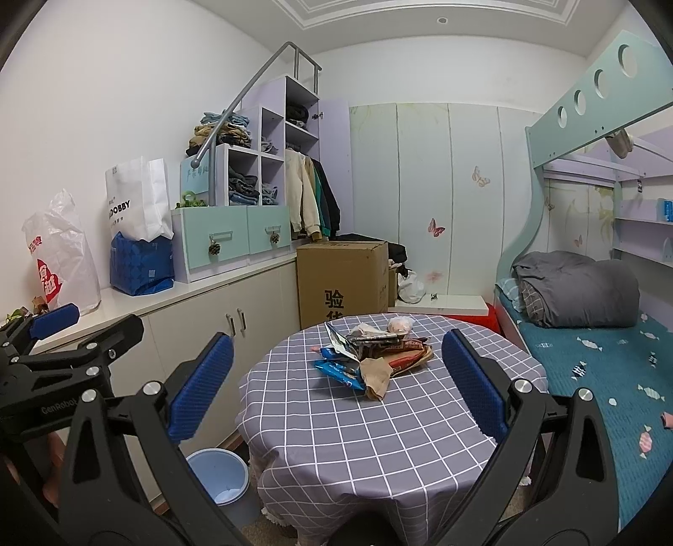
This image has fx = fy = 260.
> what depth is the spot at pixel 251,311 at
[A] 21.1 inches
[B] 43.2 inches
B
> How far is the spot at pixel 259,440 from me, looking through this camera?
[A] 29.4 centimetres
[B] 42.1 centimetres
A
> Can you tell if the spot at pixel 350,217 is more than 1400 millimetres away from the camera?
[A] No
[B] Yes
B
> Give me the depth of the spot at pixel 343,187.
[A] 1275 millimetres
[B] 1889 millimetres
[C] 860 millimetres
B
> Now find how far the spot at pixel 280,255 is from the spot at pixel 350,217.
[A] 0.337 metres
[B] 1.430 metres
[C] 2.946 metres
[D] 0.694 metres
D
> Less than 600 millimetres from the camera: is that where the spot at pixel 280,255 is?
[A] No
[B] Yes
A
